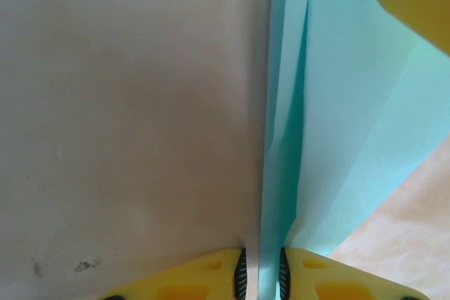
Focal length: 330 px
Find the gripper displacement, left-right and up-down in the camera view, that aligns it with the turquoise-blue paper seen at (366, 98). 1.0 in to the right and 1.8 in up, then it's aligned.
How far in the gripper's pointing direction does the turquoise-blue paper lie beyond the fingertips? Something like 0.3 in.
